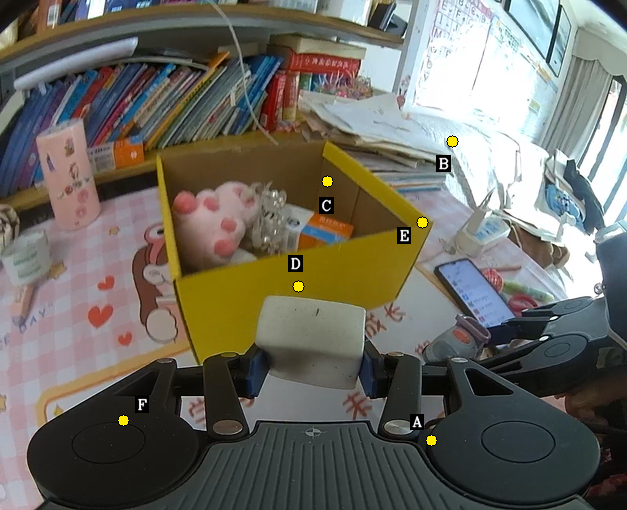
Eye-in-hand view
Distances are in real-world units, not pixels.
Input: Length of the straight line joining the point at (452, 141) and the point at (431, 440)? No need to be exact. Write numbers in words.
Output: One hundred twenty-four centimetres.
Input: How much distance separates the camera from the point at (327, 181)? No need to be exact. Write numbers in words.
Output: Forty-two centimetres.
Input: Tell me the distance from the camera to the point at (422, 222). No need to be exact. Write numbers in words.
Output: Twenty-eight centimetres.
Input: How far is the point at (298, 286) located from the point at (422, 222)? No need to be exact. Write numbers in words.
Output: Fifteen centimetres.
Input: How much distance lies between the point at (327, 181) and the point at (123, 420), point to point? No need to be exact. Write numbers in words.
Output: Forty centimetres.
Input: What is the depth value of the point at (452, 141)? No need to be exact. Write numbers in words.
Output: One hundred two centimetres.
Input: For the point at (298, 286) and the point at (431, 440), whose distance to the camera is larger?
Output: The point at (298, 286).
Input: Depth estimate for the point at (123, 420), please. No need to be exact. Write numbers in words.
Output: Five centimetres.
